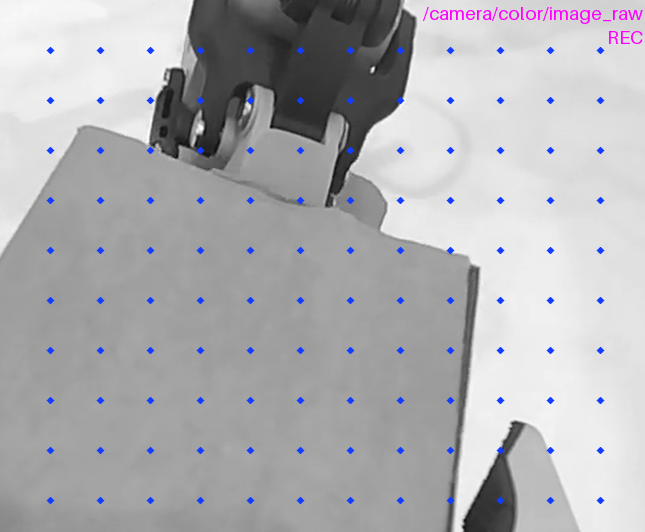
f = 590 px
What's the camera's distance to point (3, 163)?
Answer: About 207 mm
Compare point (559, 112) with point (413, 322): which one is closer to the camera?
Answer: Point (413, 322)
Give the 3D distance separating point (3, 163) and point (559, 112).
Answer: About 269 mm
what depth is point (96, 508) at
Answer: About 71 mm
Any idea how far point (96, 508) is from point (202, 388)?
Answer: About 24 mm
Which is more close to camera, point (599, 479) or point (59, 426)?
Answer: Point (59, 426)
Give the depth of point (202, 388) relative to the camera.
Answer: About 87 mm
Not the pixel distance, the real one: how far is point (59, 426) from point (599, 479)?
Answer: About 186 mm
